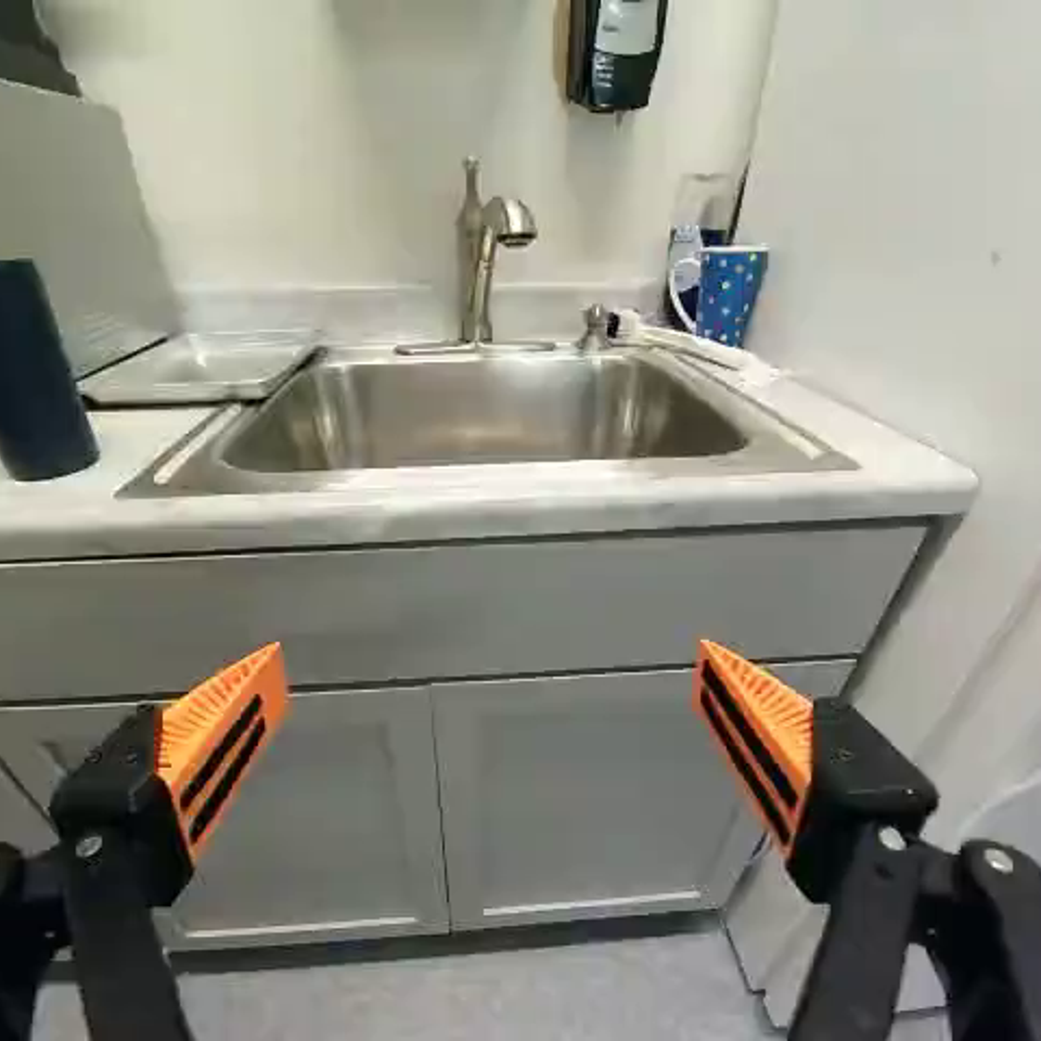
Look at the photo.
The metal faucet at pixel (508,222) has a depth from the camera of 58 centimeters.
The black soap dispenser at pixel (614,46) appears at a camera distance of 67 centimeters.
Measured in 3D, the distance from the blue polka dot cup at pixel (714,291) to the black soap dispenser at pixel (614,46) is 34 centimeters.
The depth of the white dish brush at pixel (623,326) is 85 centimeters.
